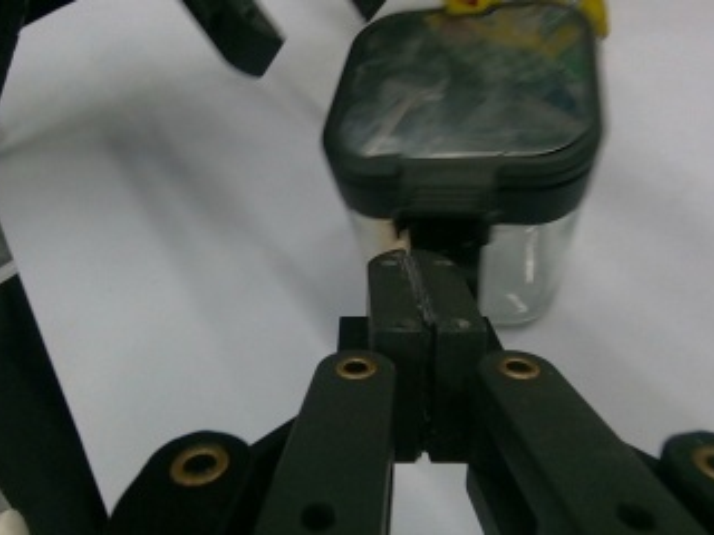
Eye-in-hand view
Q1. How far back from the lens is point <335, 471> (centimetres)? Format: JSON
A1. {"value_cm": 5.1}

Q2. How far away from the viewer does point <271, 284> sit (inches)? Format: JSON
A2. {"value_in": 8.7}

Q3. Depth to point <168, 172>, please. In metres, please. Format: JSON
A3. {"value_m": 0.279}

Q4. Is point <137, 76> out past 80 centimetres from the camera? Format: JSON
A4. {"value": false}

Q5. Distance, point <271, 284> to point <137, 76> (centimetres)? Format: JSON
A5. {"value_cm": 21.7}

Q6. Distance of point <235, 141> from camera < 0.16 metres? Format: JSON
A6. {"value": false}

